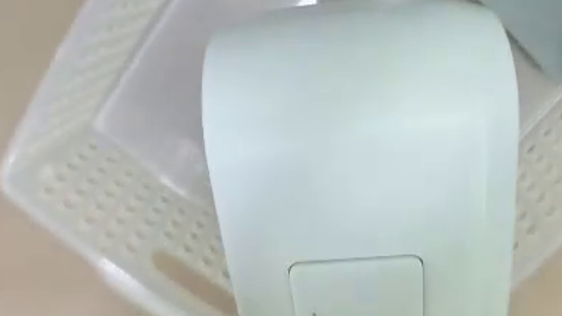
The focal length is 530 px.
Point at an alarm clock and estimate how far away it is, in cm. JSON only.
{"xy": [360, 179], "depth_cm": 7.6}
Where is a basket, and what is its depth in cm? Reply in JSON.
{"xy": [111, 91], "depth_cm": 27.0}
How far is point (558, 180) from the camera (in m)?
0.282
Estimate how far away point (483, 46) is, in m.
0.074
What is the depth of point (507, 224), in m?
0.080
